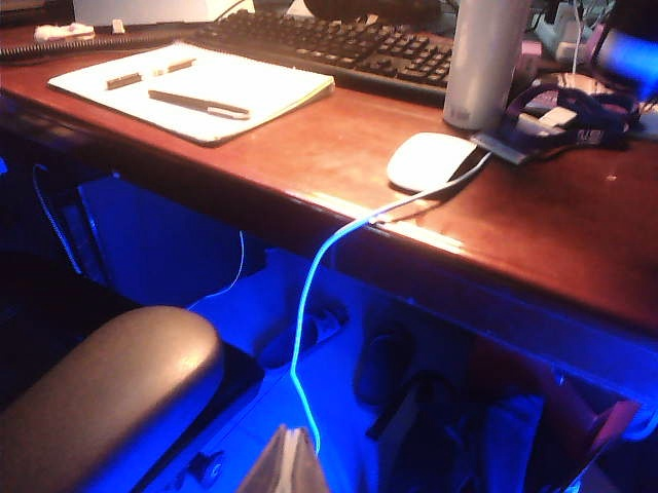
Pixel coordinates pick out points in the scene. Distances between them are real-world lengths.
- I want to know how far the point at (282, 312) is from the point at (289, 242).
- 101.8cm.
- I want to know how far the point at (76, 309) is from the point at (526, 348).
- 51.1cm.
- I want to know how far the point at (350, 194) is from the point at (236, 258).
- 115.1cm.
- Tell me if the point at (236, 258) is nearer to the camera than 230cm. Reply YES or NO.
- YES.
- So how far away from us is the point at (289, 242) in this picture?
- 41.8cm.
- In terms of distance to the camera, which is greater: the point at (76, 309) or the point at (526, 348)?
- The point at (76, 309).
- Camera-to-point at (282, 312) range?
- 140.8cm.
- Find the distance between the point at (350, 194) and the camera.
- 39.6cm.
